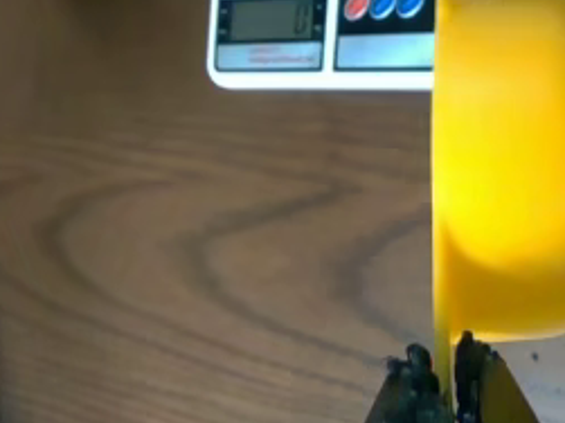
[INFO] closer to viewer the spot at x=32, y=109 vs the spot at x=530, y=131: the spot at x=530, y=131
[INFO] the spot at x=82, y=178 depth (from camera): 45.7 cm
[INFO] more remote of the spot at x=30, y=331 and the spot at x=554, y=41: the spot at x=30, y=331
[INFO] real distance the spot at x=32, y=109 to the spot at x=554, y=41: 44.0 cm
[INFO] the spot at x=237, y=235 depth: 38.3 cm
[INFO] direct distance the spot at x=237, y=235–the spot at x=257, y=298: 3.4 cm
